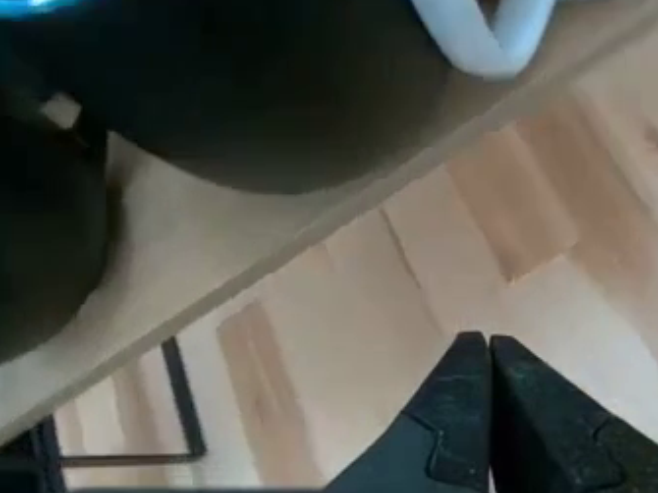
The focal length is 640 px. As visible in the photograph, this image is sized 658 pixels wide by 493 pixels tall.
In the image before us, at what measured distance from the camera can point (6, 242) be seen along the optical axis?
0.22 meters

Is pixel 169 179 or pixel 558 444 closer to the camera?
pixel 558 444

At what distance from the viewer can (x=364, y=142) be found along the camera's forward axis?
0.19m

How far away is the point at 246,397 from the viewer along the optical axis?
1.318ft

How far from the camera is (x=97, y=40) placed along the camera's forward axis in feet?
0.44

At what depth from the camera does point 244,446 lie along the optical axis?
15.42 inches

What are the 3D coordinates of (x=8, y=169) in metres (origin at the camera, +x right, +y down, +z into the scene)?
(-0.099, -0.024, 0.219)

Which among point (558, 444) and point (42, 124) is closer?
point (558, 444)

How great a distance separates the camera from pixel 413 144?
0.689 feet

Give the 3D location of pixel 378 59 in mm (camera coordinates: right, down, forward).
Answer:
(13, -46, 158)

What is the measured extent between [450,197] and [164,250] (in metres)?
0.17

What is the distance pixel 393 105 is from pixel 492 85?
4.6 cm

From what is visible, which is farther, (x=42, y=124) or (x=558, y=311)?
(x=558, y=311)

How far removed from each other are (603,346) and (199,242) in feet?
0.65

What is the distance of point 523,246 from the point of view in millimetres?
335

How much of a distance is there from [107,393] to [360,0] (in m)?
0.38

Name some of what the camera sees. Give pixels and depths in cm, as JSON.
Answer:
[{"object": "dark blue mug", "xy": [185, 32], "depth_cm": 13.4}]

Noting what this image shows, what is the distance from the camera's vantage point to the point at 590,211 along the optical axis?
0.32m
